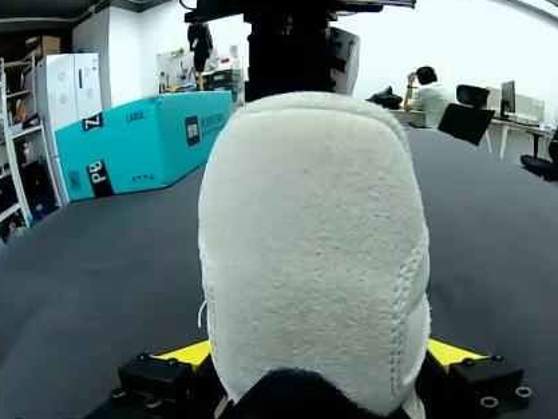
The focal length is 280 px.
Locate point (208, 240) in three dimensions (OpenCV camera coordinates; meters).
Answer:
(-0.019, 0.008, 0.072)

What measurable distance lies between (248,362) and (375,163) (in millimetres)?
58

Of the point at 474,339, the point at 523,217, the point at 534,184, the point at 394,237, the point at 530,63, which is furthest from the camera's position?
the point at 530,63

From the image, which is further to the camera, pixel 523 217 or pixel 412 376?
pixel 523 217

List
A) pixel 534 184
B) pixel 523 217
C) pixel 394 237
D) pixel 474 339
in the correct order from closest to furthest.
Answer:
1. pixel 394 237
2. pixel 474 339
3. pixel 523 217
4. pixel 534 184

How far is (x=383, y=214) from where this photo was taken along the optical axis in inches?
2.41

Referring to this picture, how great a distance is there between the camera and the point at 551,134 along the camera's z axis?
2.019 meters

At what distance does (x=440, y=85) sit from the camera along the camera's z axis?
2000mm

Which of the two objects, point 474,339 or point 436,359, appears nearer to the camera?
point 436,359

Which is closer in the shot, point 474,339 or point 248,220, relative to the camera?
point 248,220

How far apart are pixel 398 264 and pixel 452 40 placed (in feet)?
12.013

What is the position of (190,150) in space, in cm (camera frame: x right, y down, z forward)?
(-17.5, -11.6, 52.9)

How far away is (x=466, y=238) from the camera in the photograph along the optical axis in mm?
215

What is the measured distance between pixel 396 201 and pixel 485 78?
3788 millimetres

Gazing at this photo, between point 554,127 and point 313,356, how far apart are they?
14.780 ft

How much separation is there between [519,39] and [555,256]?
410.0 cm

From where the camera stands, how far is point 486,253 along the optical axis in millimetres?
190

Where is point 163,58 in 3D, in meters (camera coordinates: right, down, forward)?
(-1.570, -1.984, 3.119)

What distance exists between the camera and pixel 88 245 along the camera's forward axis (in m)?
0.284

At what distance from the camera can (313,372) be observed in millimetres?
61

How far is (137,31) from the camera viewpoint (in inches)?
115.51

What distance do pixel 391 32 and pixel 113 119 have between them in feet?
10.446

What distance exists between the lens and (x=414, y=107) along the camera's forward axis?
7.259ft
